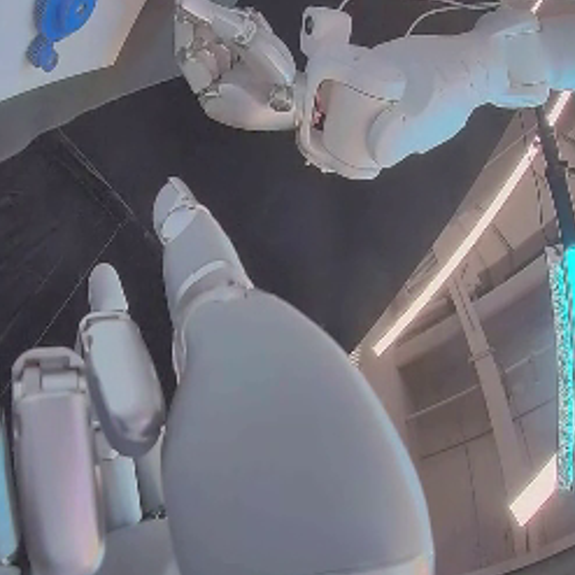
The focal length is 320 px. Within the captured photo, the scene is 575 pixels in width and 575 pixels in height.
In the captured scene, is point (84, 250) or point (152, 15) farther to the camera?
point (84, 250)

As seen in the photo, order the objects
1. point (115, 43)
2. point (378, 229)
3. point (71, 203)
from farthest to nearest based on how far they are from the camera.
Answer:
point (378, 229) > point (71, 203) > point (115, 43)

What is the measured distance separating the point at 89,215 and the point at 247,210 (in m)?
0.504

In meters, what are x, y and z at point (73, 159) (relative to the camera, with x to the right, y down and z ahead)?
(-0.515, -0.277, 0.641)

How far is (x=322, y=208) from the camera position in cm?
112.9

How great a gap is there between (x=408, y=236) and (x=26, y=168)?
134.1 centimetres

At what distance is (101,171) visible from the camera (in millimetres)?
696

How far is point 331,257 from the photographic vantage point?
4.005ft

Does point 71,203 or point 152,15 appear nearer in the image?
point 152,15

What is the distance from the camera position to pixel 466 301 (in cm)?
282.4

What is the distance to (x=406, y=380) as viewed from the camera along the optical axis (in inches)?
120.04

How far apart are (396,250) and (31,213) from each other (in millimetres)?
1289

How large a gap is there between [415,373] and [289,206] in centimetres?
249.1

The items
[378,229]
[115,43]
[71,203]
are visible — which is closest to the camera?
[115,43]

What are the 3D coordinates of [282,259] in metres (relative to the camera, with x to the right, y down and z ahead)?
(-0.016, -0.081, 1.150)

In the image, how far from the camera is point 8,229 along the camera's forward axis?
513 mm

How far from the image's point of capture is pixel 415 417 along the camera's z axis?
2.902 m

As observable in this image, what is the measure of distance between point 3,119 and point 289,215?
94.5cm

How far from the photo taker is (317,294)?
1265 millimetres

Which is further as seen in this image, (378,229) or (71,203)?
(378,229)

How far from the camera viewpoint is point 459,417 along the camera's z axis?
2.690 metres

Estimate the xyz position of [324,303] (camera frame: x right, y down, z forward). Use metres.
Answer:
(0.152, 0.051, 1.295)

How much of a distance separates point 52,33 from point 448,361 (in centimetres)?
331.9
